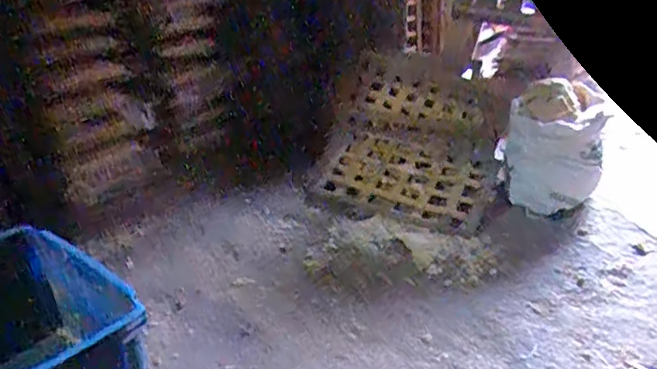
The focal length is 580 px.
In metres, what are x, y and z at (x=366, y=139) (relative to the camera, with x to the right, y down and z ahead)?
(0.124, -0.144, 1.867)

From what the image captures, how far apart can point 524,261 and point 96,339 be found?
40.02 inches

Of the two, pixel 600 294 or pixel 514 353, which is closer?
pixel 514 353

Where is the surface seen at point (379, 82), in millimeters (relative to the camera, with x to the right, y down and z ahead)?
(165, -332, 1883)

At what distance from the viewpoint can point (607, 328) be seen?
48.62 inches

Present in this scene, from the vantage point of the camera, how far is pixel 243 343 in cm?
121.1

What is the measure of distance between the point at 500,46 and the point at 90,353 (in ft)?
6.552

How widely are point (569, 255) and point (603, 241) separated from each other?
5.60 inches

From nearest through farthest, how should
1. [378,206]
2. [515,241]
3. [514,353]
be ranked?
1. [514,353]
2. [515,241]
3. [378,206]

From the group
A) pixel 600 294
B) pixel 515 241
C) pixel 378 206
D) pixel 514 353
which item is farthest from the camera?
pixel 378 206

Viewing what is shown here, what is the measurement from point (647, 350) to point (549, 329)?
189 millimetres

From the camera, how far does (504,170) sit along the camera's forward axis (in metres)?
1.730

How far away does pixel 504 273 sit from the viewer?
4.632 ft

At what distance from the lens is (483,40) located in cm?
234.5

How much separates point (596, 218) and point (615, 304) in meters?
0.384

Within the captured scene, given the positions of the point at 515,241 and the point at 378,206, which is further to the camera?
the point at 378,206

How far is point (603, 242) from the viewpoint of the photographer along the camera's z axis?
1543 millimetres

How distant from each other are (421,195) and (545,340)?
0.615 meters

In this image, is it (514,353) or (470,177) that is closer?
(514,353)

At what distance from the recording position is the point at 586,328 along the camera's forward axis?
1234 mm

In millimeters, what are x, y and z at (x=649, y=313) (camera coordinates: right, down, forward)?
(709, 285, 1277)

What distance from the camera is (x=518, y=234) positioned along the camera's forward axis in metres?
1.548

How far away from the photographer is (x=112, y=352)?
0.931m
